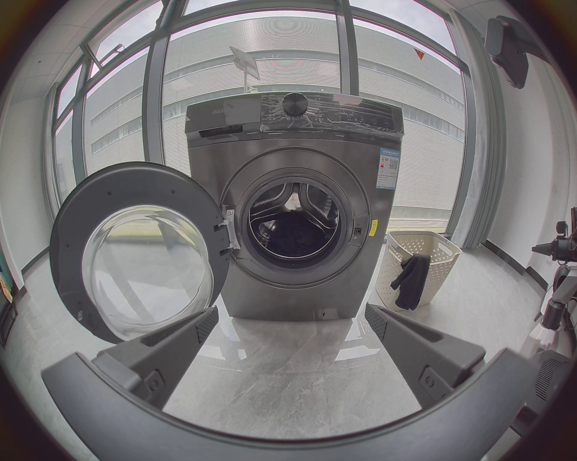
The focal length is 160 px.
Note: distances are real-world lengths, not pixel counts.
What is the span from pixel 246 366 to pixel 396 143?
885mm

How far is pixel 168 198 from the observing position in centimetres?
27.3

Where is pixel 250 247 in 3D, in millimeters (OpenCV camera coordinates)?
(-119, 56, 484)

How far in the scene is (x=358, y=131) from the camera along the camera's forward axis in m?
0.323

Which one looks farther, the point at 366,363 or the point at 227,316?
the point at 227,316

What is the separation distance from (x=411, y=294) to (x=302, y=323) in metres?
0.485

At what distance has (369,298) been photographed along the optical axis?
758 millimetres

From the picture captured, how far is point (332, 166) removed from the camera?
375 mm

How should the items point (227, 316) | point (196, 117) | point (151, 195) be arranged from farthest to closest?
point (227, 316), point (196, 117), point (151, 195)

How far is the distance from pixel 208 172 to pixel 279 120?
23.0cm

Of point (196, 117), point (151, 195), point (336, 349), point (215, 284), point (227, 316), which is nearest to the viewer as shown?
point (151, 195)

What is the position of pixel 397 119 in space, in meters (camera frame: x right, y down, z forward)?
(0.287, -0.291, 0.303)

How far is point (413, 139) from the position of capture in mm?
987

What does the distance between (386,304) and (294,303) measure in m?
0.505

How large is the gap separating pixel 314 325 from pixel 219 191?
665mm

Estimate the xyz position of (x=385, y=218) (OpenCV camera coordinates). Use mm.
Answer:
(296, -36, 425)

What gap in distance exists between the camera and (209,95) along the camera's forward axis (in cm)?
84.9

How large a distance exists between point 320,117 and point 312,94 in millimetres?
66

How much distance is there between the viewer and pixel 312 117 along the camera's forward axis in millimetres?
314

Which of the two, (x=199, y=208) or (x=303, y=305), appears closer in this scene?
(x=199, y=208)

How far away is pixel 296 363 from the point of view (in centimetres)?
47.9

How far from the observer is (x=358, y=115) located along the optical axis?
308mm
